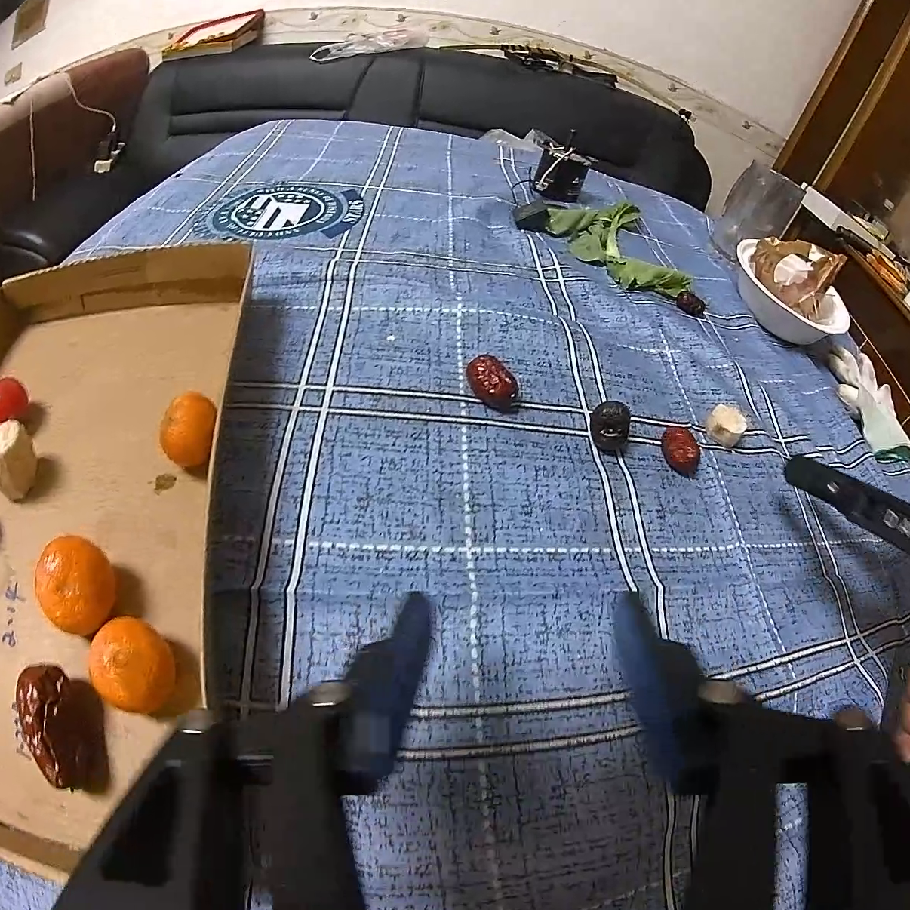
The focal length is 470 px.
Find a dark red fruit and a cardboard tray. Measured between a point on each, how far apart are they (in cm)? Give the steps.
Dark red fruit: at (490, 380), depth ≈ 23.6 cm
Cardboard tray: at (159, 302), depth ≈ 20.7 cm
Gap in the image plane ≈ 21.9 cm
Depth gap = 23.6 - 20.7 = 2.9 cm
Straight-line distance = √(gap in the image plane² + depth gap²) = √(21.9² + 2.9²) = 22.1 cm
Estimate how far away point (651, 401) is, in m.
0.292
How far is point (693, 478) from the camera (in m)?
0.262
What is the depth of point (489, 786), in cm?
14.0
